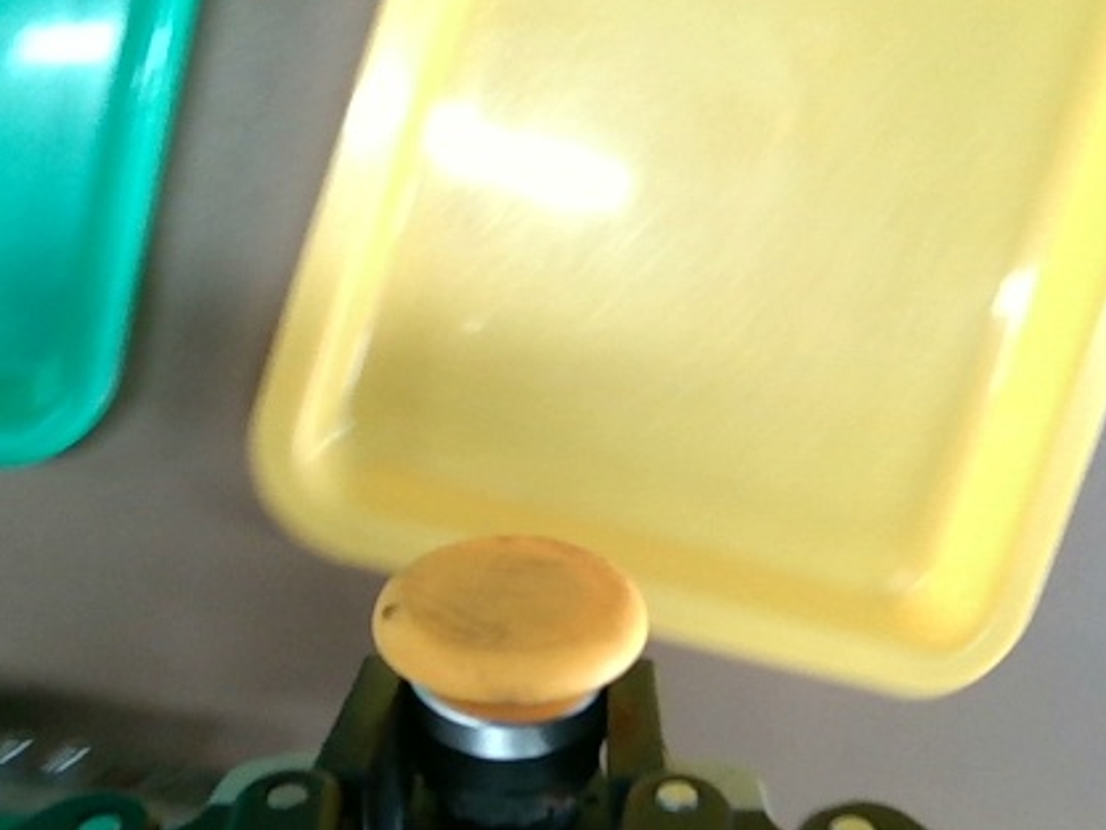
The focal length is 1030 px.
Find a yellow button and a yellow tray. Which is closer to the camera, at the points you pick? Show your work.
Yellow button: pixel (507, 624), depth ~ 13.9 cm
Yellow tray: pixel (807, 33), depth ~ 33.7 cm
Comparison: 13.9 < 33.7
Closer: yellow button
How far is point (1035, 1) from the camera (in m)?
0.35
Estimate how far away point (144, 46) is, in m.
0.28
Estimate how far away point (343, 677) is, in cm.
33.1
